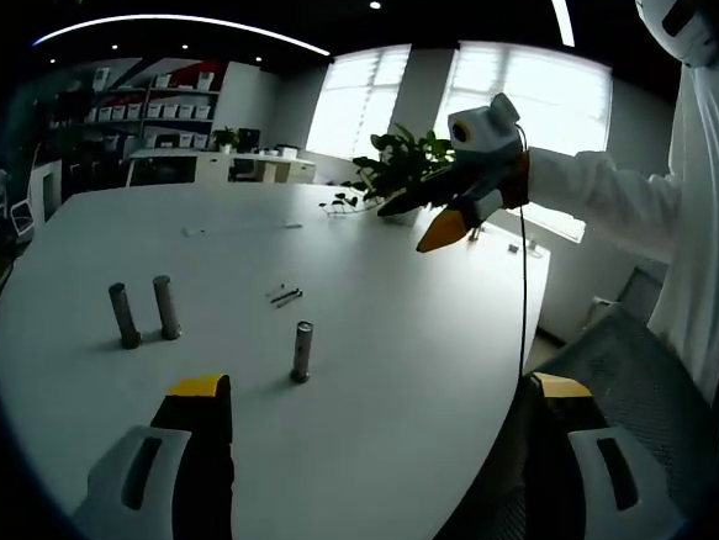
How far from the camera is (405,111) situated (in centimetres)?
261.2

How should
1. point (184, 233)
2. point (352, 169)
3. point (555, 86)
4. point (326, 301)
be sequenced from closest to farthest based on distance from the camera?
point (326, 301) → point (184, 233) → point (555, 86) → point (352, 169)

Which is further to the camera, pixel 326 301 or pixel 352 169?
pixel 352 169

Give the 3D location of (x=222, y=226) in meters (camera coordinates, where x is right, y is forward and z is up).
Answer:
(-0.309, 0.525, 0.097)

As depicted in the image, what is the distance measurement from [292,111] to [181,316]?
5.125 meters

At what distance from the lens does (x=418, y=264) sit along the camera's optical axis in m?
0.590

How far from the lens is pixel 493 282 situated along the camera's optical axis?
602 millimetres

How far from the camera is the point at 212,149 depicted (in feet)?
9.513

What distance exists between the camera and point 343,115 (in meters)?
3.429

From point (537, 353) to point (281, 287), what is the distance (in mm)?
2114

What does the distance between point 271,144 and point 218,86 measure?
1.796 m

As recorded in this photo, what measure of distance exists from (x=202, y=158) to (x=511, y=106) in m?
2.946

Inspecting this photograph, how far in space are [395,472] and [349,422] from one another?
6.0 centimetres

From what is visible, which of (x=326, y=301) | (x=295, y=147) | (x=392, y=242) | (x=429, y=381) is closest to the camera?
(x=429, y=381)

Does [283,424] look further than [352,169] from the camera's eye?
No

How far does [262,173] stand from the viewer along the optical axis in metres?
3.539

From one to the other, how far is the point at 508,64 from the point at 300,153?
352.6 cm

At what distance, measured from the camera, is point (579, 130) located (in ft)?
4.796

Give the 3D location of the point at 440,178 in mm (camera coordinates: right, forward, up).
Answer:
(93, 278, 106)

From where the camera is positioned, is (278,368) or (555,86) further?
(555,86)

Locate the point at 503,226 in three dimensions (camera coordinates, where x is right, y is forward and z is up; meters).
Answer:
(1.337, 2.140, 0.406)

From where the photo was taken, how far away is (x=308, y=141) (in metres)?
4.006

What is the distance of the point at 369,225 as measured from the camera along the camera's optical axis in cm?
80.3
